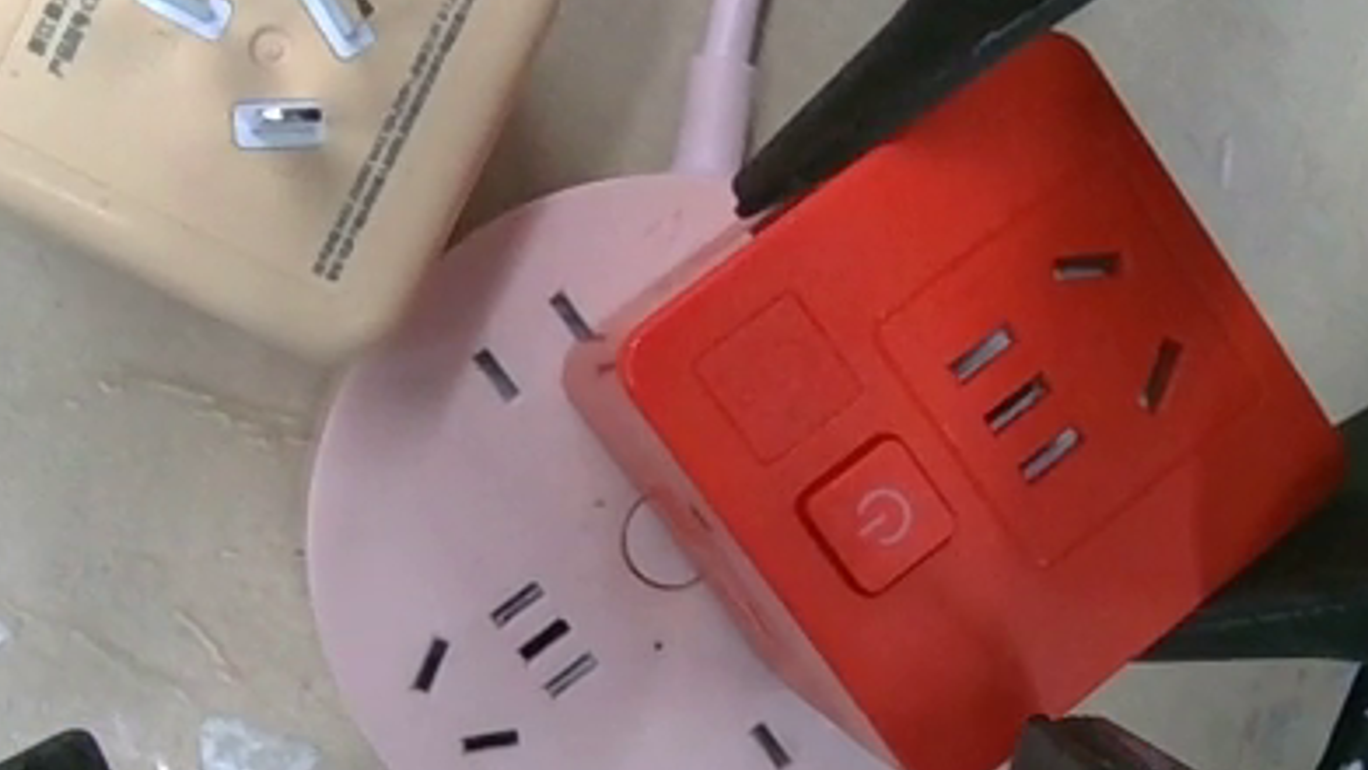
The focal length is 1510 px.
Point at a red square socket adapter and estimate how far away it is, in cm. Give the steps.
Location: (967, 435)
Edge pixels: (809, 197), (1130, 656)
Apparent size = √((1130 - 809)² + (656 - 197)²) = 560 px
True size ≈ 5.8 cm
Depth = focal length × true size / apparent size = 1510 × 5.8 / 560 = 15.6 cm
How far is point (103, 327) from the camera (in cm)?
21.7
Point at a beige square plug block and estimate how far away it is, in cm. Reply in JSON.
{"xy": [246, 19], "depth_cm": 16.1}
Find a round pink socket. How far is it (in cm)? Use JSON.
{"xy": [565, 701], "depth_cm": 20.8}
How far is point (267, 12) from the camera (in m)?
0.162
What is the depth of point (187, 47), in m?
0.160
